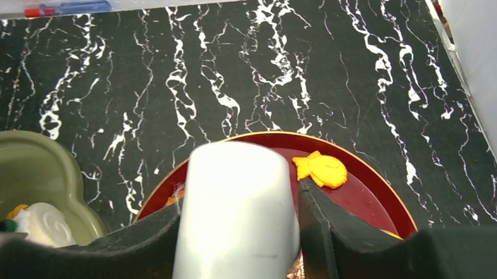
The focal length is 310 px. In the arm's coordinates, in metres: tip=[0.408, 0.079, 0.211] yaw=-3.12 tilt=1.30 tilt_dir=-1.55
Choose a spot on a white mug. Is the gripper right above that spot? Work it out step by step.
White mug: at (238, 234)
Spot straight below the gripper: (261, 242)
Gap right in the picture ≈ -0.003 m
Gap up in the picture ≈ -0.032 m (measured parallel to the ground, though from here the point appears above the landing spot)
Picture right, in the arm's axes = (cos(yaw), sin(yaw)) = (cos(-3.12), sin(-3.12)) = (-1.000, -0.022)
Picture up, in the arm's axes = (-sin(yaw), cos(yaw)) = (0.022, -1.000)
Move = gap right * picture right + gap up * picture up = -0.003 * (-1.000, -0.022) + (-0.032) * (0.022, -1.000) = (0.002, 0.032) m
Target = tip + move = (0.408, 0.079) + (0.002, 0.032) = (0.410, 0.111) m
Distance to move = sqrt(0.002^2 + 0.032^2) = 0.032 m
Lined up (within 0.02 m)? 0.032 >= 0.02, so no
